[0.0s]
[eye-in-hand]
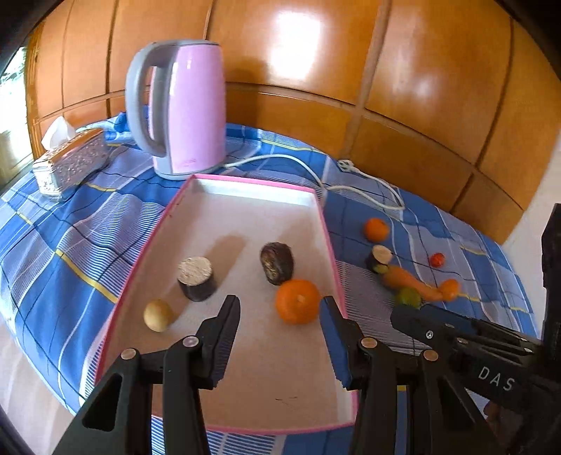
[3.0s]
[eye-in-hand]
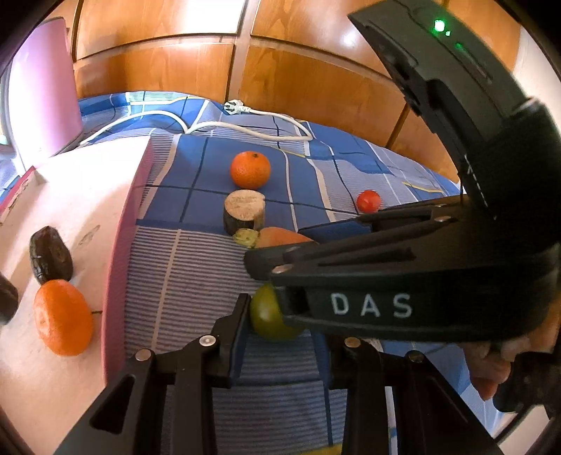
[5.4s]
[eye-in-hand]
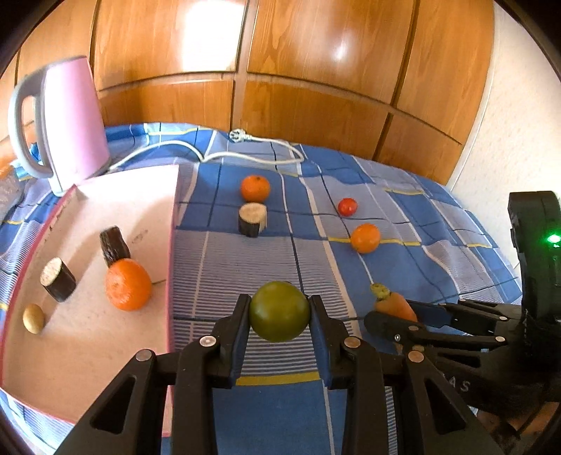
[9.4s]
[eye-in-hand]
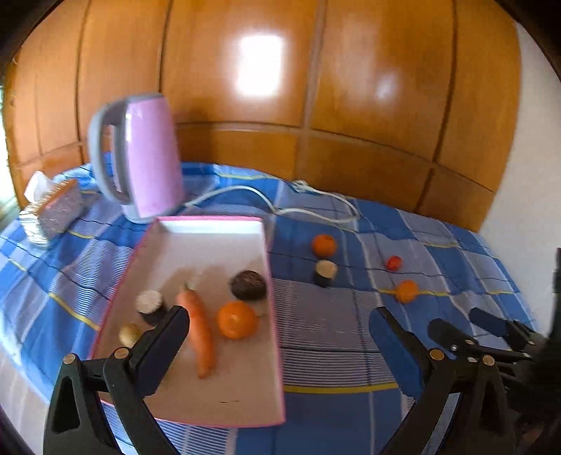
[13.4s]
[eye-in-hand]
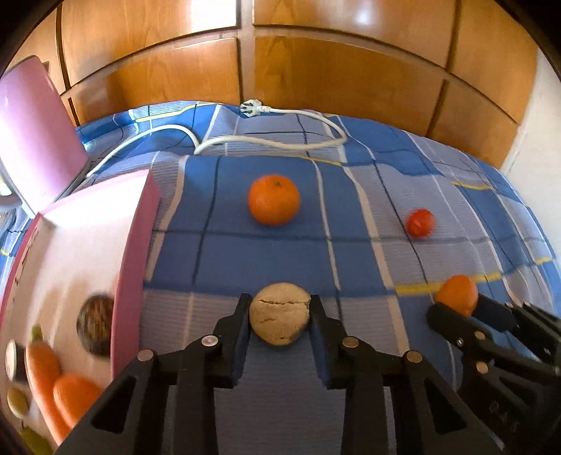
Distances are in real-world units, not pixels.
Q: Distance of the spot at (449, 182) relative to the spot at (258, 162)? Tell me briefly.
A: Roughly 25.8 centimeters in a straight line.
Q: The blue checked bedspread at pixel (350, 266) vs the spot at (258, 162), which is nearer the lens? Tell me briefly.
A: The blue checked bedspread at pixel (350, 266).
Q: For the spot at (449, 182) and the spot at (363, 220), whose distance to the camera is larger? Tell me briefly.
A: The spot at (449, 182), by depth.
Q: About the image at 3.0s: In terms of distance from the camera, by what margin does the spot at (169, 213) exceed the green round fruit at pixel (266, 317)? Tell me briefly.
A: Around 5.6 centimeters deeper.
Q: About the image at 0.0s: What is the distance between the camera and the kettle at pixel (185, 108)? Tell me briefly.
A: Close to 25.1 centimeters.
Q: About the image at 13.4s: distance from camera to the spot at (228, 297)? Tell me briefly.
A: It's 12.7 centimeters away.
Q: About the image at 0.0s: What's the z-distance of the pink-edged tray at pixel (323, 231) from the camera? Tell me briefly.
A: I'd say 24.9 centimeters.
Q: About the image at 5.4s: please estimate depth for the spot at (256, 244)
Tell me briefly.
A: Somewhere near 22.5 centimeters.
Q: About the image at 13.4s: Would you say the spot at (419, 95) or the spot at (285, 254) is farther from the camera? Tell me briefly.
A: The spot at (419, 95), it's more distant.
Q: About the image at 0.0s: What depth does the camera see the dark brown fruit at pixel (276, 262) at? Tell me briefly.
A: 18.9 centimeters from the camera.
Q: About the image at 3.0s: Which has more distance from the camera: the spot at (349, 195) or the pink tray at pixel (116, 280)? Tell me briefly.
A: It's the spot at (349, 195).
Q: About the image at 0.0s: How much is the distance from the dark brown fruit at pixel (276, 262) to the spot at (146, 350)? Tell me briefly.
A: Around 13.8 centimeters.
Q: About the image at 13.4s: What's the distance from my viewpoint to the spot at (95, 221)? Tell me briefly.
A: The camera is 15.4 centimeters from the spot at (95, 221).
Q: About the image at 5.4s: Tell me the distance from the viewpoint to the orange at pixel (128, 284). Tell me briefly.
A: The depth is 12.5 centimeters.
